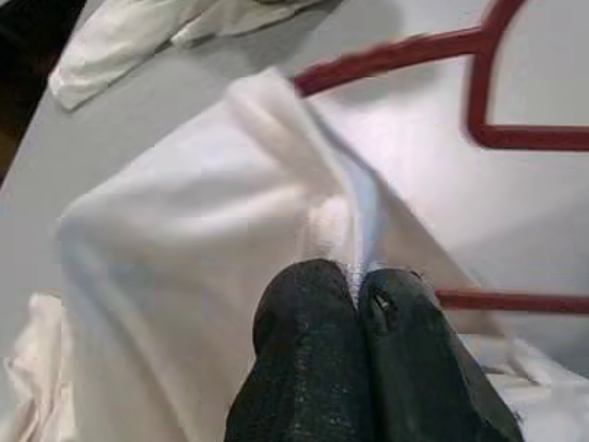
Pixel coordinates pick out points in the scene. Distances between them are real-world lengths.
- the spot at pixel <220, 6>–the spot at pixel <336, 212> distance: 480 mm
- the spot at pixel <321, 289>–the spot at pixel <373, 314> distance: 8 mm
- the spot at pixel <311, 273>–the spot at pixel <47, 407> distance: 388 mm
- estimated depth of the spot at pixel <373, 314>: 78 mm
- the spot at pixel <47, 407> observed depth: 411 mm
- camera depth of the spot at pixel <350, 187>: 109 mm
